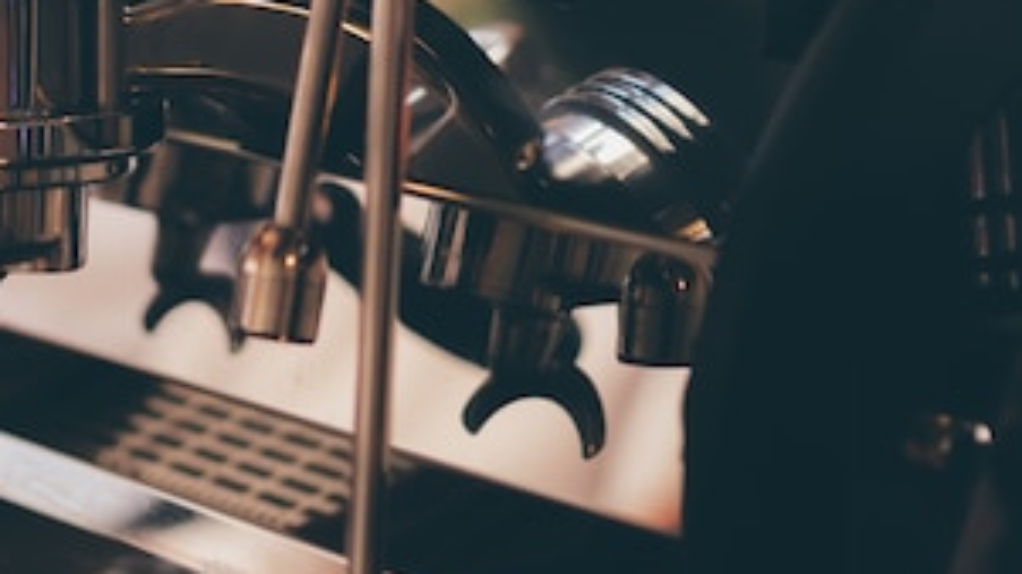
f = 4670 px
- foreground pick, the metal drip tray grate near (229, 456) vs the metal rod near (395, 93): the metal rod
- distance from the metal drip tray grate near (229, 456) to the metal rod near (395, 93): 0.34 m
